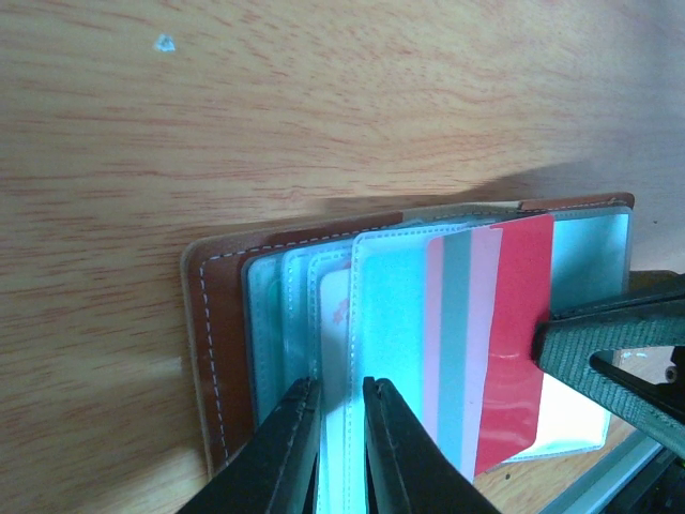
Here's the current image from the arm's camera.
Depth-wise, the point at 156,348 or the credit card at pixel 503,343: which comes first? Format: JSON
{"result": "point at 156,348"}
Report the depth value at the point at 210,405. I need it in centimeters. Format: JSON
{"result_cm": 9.0}
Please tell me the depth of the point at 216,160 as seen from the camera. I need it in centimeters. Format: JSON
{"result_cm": 8.2}
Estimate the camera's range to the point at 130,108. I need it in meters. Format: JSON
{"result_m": 0.071}
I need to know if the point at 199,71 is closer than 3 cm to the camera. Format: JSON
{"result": false}
